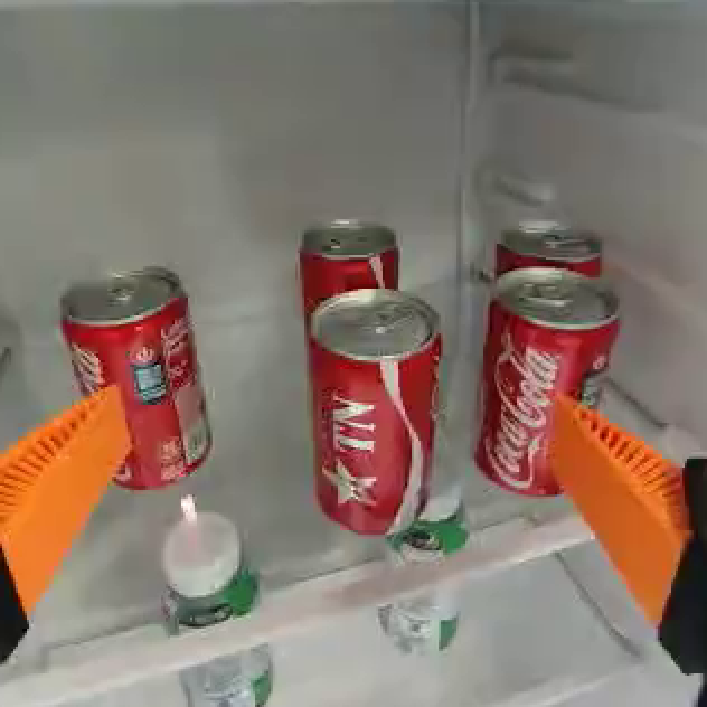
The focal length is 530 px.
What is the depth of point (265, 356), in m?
0.460
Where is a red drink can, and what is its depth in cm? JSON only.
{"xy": [529, 244], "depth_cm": 29.5}
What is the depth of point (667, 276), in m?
0.285
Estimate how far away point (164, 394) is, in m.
0.252
